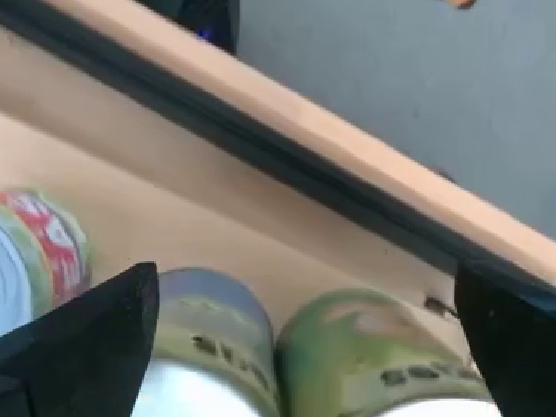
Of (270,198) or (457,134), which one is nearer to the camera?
(270,198)

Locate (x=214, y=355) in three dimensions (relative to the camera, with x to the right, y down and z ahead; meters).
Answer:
(-0.017, 0.038, 0.127)

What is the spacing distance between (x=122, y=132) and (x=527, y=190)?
1073mm

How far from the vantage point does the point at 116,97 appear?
0.223 m

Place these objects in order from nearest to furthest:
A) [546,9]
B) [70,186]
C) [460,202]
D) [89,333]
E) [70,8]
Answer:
[89,333] → [70,186] → [70,8] → [460,202] → [546,9]

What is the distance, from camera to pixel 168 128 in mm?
228

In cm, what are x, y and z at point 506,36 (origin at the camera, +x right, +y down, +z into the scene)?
(50.1, -37.8, 105.3)

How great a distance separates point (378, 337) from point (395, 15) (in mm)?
1023

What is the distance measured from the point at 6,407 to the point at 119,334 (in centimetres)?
3.0

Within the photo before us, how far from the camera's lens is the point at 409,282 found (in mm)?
243

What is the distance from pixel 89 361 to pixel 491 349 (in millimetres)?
74

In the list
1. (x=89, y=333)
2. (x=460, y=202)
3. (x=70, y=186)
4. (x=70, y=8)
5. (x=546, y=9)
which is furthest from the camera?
(x=546, y=9)

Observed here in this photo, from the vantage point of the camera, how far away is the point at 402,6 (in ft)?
3.406

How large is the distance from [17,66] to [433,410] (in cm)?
21.7

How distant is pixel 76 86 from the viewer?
0.221 metres

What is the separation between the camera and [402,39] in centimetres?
104.5

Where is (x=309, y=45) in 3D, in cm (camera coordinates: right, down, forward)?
(6.7, -35.4, 104.0)

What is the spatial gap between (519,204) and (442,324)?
970 mm

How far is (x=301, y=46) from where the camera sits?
3.410ft

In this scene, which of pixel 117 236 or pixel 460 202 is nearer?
pixel 117 236

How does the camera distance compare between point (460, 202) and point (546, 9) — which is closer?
point (460, 202)

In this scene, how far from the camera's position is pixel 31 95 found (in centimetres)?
21.6

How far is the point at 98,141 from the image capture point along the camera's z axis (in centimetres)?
22.4
